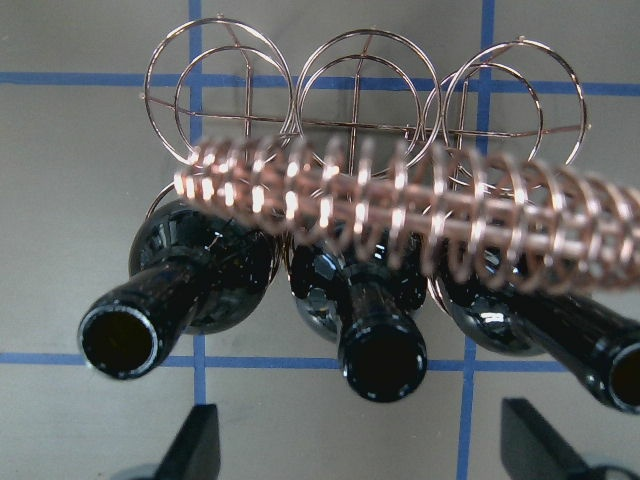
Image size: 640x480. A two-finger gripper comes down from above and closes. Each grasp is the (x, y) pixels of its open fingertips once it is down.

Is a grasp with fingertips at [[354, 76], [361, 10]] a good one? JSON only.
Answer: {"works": true}

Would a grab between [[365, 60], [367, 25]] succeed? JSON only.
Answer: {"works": true}

